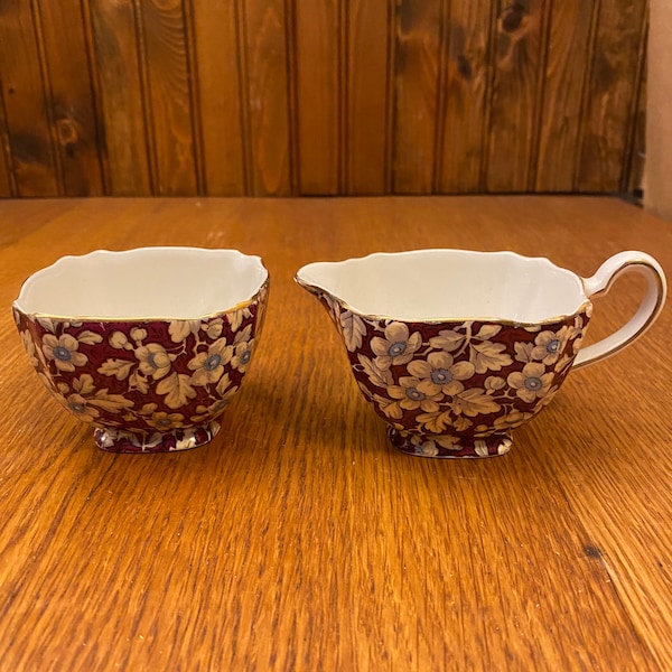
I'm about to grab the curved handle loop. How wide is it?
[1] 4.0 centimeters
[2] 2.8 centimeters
2
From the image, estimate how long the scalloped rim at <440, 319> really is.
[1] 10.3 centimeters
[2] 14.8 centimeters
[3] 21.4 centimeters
1
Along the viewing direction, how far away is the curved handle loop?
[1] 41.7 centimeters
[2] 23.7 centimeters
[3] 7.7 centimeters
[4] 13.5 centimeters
1
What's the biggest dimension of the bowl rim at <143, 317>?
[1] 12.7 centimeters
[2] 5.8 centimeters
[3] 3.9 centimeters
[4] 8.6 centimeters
4
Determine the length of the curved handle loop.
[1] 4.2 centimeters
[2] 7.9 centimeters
1
